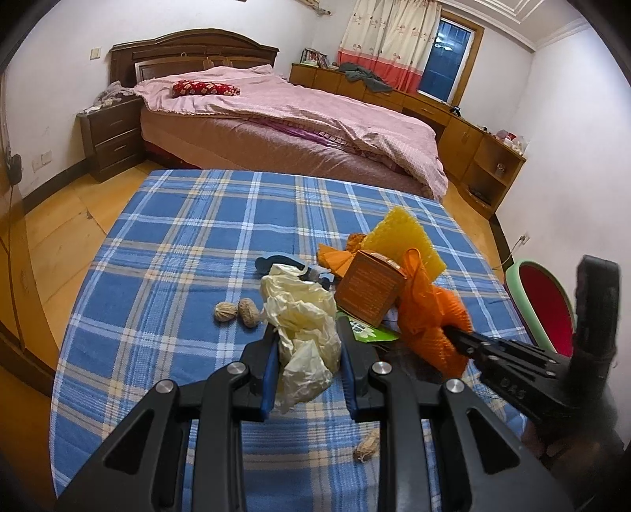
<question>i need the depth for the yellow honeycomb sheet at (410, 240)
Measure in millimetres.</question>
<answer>It's roughly 215 millimetres from the lens.</answer>
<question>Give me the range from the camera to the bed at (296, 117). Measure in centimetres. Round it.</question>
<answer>88 centimetres from the camera.</answer>
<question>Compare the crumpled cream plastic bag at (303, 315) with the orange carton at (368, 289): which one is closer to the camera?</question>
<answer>I'd say the crumpled cream plastic bag.</answer>
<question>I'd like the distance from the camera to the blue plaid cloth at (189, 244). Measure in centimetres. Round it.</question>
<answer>Approximately 23 centimetres.</answer>
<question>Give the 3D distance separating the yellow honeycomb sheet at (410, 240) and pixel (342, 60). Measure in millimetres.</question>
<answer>Around 3729 millimetres, point to point.</answer>
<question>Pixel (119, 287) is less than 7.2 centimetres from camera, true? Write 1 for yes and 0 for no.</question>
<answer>0</answer>
